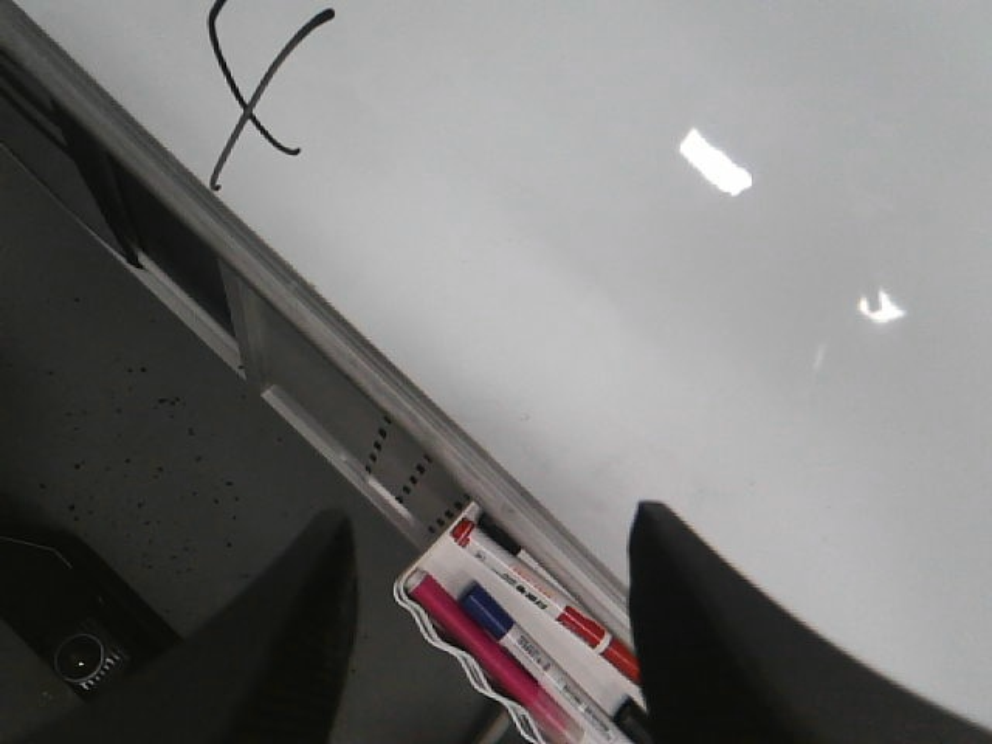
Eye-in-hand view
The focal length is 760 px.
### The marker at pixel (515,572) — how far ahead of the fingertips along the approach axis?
Around 0.277 m.

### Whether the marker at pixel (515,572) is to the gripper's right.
Yes.

